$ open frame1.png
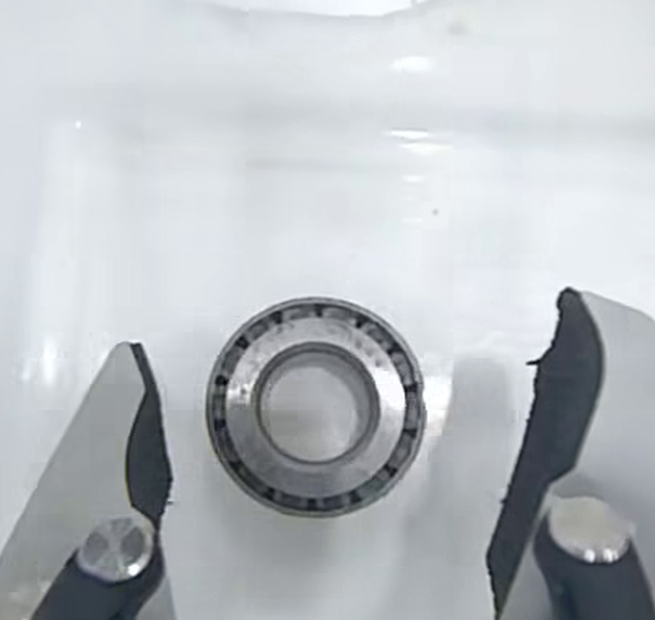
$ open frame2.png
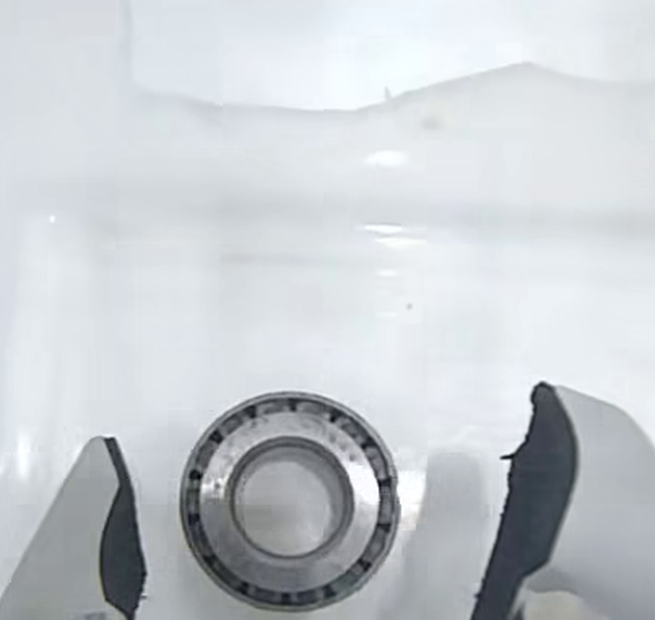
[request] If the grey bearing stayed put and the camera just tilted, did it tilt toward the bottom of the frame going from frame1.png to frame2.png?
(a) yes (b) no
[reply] (b)
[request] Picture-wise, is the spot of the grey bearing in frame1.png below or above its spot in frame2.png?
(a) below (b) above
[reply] (b)
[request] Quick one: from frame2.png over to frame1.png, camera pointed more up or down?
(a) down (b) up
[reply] (a)
